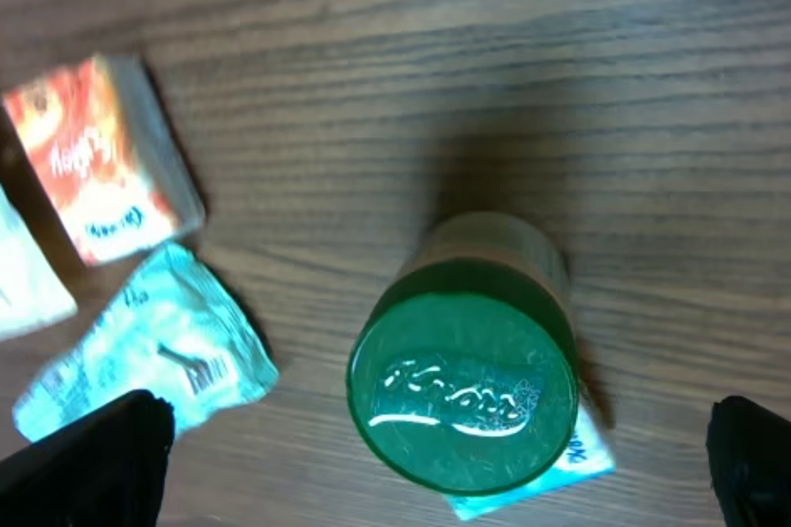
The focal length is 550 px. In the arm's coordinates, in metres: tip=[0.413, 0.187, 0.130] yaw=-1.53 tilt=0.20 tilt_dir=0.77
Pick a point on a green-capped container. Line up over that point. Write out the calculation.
Green-capped container: pixel (464, 360)
Going straight down, the gripper lands at: (474, 319)
Offset right in the picture ≈ -0.002 m
Offset up in the picture ≈ -0.010 m
Picture right, in the arm's axes = (cos(yaw), sin(yaw)) = (cos(-1.53), sin(-1.53)) = (0.041, -0.999)
Picture up, in the arm's axes = (-sin(yaw), cos(yaw)) = (0.999, 0.041)
Move = offset right × picture right + offset up × picture up = -0.002 × (0.041, -0.999) + (-0.010) × (0.999, 0.041) = (-0.010, 0.002) m
Target = tip + move = (0.413, 0.187) + (-0.010, 0.002) = (0.403, 0.189) m
Distance to move = √((-0.010)² + 0.002²) = 0.010 m
Lined up to begin with (within 0.02 m)? 0.010 < 0.02, so yes
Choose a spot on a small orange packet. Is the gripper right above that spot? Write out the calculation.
Small orange packet: pixel (88, 118)
Going straight down, the gripper lands at: (474, 319)
Offset right in the picture ≈ -0.156 m
Offset up in the picture ≈ 0.040 m
Picture right, in the arm's axes = (cos(yaw), sin(yaw)) = (cos(-1.53), sin(-1.53)) = (0.041, -0.999)
Picture up, in the arm's axes = (-sin(yaw), cos(yaw)) = (0.999, 0.041)
Move = offset right × picture right + offset up × picture up = -0.156 × (0.041, -0.999) + 0.040 × (0.999, 0.041) = (0.034, 0.157) m
Target = tip + move = (0.413, 0.187) + (0.034, 0.157) = (0.447, 0.344) m
Distance to move = √(0.034² + 0.157²) = 0.161 m
Lined up (within 0.02 m)? 0.161 ≥ 0.02, so no
